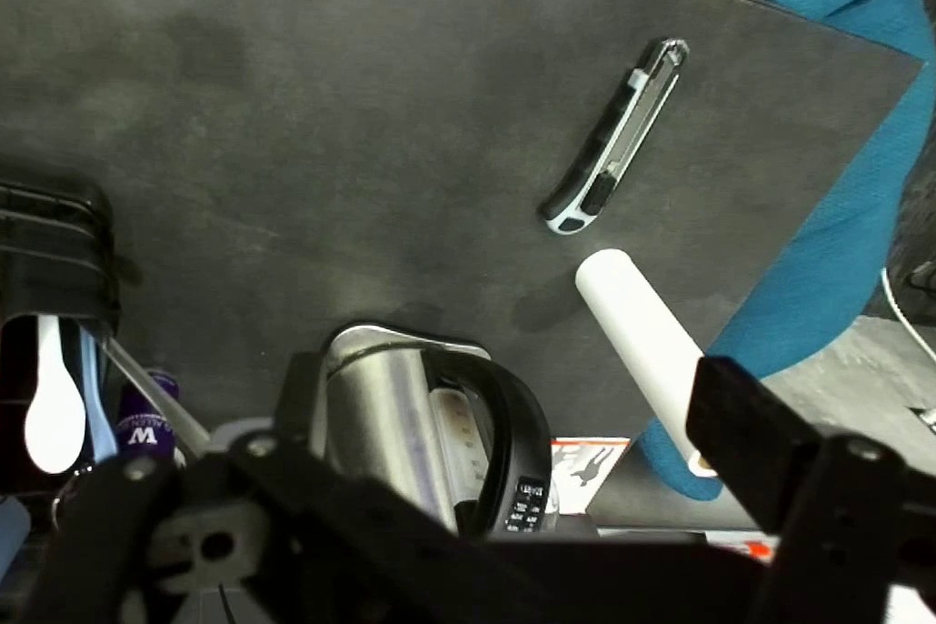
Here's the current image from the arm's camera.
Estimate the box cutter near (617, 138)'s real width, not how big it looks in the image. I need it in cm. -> 3.8cm.
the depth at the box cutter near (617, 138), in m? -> 0.504m.
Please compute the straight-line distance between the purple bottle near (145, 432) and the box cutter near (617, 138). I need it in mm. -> 441mm.
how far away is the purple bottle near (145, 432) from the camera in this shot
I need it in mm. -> 549mm.
